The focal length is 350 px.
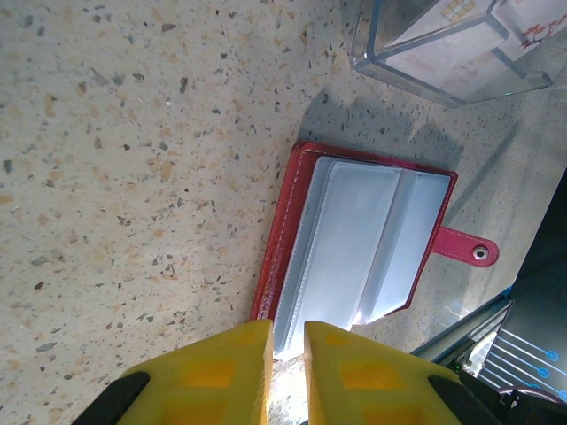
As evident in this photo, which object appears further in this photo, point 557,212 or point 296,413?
point 557,212

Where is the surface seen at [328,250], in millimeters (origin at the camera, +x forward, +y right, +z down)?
(153, 20, 17)

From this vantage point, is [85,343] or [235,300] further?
[235,300]

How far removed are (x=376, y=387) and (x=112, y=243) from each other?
7.7 centimetres

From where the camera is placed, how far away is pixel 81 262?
0.306 feet

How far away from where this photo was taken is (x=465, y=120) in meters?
0.226

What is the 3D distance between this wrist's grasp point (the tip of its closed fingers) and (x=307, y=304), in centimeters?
6.5

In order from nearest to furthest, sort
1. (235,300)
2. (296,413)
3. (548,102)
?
(235,300) < (296,413) < (548,102)

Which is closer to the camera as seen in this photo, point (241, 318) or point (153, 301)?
point (153, 301)

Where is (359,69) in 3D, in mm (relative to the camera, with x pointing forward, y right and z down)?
(137, 30, -57)

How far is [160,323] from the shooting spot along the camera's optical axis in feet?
0.388

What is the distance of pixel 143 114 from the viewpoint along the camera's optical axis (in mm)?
91

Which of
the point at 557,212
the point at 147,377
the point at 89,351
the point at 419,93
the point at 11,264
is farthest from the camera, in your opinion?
the point at 557,212

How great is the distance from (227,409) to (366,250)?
0.133 metres

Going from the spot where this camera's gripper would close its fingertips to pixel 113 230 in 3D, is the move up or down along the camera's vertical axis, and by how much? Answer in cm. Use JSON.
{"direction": "up", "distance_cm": 2.9}

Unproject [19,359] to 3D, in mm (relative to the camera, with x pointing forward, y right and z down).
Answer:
(91, -71, 40)

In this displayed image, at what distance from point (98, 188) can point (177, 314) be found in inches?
2.15

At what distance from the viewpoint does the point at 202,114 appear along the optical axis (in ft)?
0.333

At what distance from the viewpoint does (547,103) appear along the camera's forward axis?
13.46 inches

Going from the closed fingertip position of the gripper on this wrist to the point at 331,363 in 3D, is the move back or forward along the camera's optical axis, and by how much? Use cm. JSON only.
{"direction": "back", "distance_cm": 2.6}

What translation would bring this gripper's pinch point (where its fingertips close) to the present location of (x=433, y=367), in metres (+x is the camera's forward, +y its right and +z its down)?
(-0.028, 0.027, -0.005)

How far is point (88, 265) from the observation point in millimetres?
95

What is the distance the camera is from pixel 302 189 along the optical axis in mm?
131

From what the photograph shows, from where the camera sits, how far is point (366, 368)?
0.069 m

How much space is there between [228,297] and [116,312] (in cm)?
4.2

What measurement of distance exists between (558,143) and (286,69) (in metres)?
0.484

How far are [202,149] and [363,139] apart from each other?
0.271ft
